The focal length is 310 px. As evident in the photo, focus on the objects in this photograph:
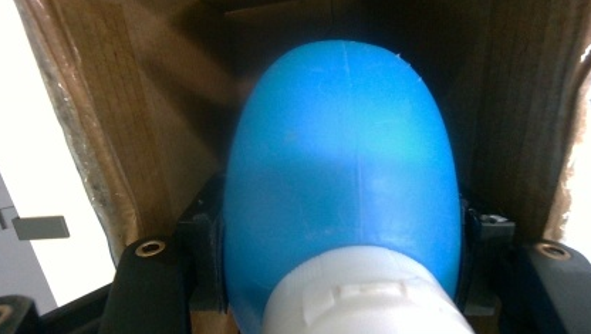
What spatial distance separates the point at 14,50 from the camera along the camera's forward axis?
0.730 feet

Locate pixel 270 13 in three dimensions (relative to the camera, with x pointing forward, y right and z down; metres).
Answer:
(0.201, -0.016, -0.100)

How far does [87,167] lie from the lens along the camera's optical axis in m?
0.06

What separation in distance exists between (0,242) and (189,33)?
0.30m

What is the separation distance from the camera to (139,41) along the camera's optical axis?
8.1 centimetres

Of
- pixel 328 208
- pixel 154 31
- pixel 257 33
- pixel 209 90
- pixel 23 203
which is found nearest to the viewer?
pixel 328 208

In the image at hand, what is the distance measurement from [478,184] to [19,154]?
32.0 cm

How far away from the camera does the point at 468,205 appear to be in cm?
7.8

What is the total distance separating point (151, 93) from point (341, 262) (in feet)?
0.22

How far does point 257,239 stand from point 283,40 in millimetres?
169

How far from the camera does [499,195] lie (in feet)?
0.23

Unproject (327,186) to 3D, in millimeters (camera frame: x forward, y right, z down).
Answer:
(67, 7, 4)

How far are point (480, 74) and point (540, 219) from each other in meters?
0.04

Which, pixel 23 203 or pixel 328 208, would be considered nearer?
pixel 328 208

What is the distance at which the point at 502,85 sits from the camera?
7.7 centimetres

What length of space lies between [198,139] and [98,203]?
46mm

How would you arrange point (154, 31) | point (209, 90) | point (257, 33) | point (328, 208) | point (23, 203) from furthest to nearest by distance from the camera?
point (23, 203) → point (257, 33) → point (209, 90) → point (154, 31) → point (328, 208)

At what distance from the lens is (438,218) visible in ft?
0.23

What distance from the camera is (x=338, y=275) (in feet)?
0.19

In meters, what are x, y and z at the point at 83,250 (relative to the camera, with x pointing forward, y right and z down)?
(0.276, -0.191, 0.075)

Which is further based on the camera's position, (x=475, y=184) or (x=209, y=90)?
(x=209, y=90)

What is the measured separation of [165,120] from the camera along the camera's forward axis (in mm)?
92

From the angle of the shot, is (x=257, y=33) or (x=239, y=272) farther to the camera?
(x=257, y=33)
